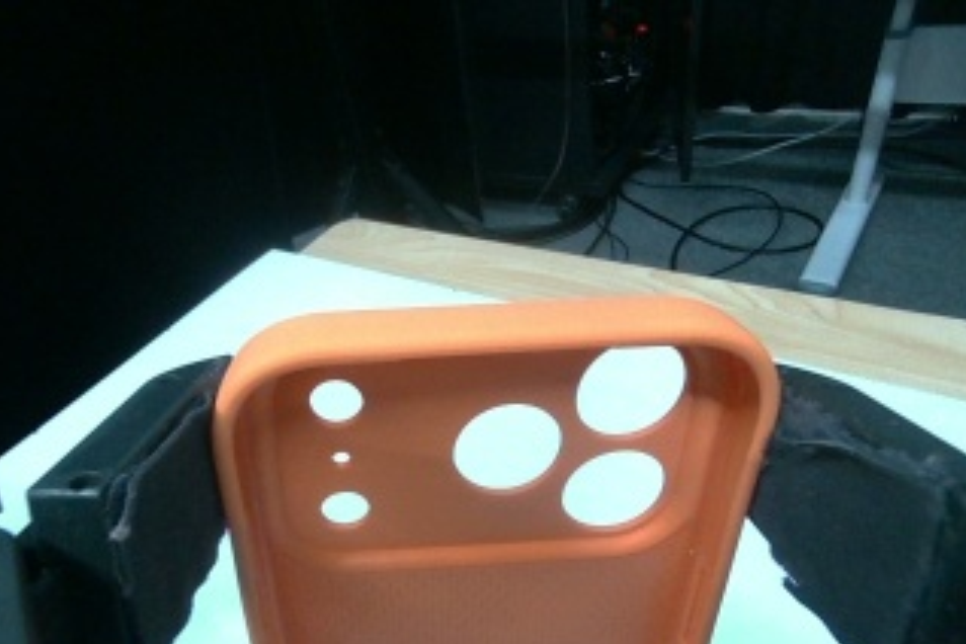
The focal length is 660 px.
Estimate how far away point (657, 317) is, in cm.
8.1
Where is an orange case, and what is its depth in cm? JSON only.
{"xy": [463, 612], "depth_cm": 10.5}
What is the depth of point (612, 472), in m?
0.343
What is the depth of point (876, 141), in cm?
141.7
